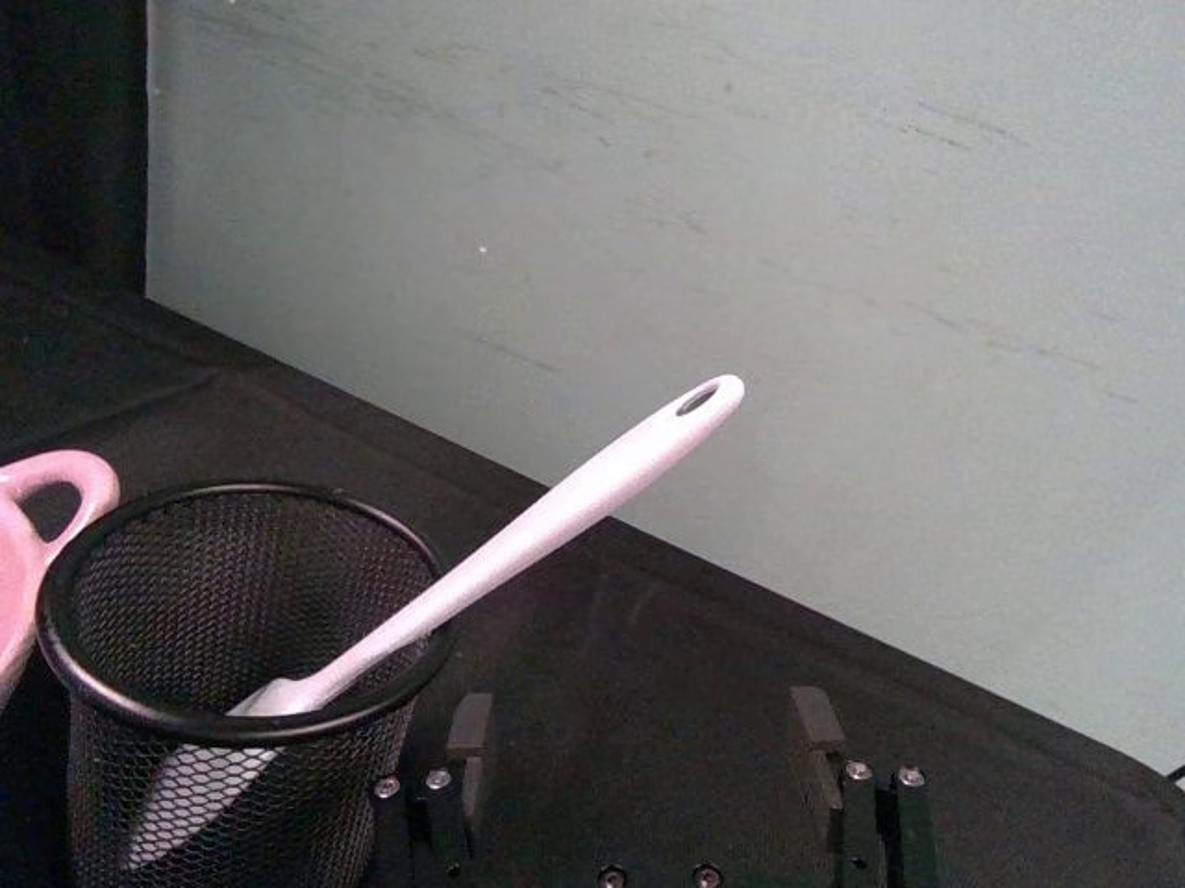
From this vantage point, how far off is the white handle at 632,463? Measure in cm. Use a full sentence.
The white handle at 632,463 is at a depth of 15.9 cm.
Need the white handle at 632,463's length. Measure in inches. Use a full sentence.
The true length of the white handle at 632,463, not its pixel size, is 5.0 in.
